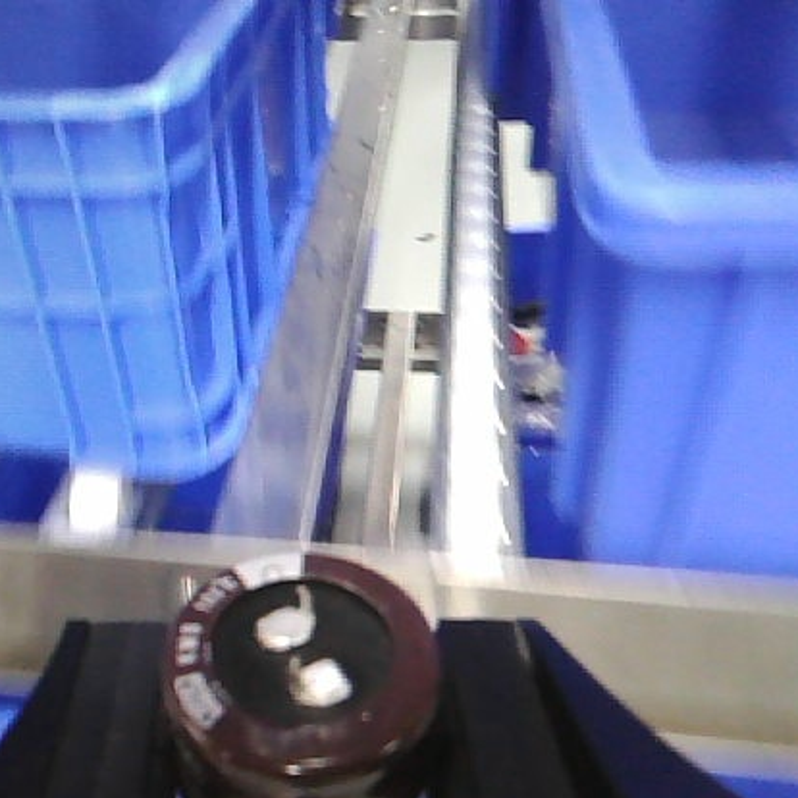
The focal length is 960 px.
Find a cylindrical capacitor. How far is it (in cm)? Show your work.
Location: (297, 656)
Edge pixels: (178, 739), (421, 739)
Size in pixels = 421 - 178 = 243 px
True size ≈ 2.2 cm
Depth = focal length · true size / size in pixels = 960 · 2.2 / 243 = 8.7 cm
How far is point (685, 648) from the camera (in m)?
0.359
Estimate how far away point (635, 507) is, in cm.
34.5
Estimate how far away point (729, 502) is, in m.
0.330
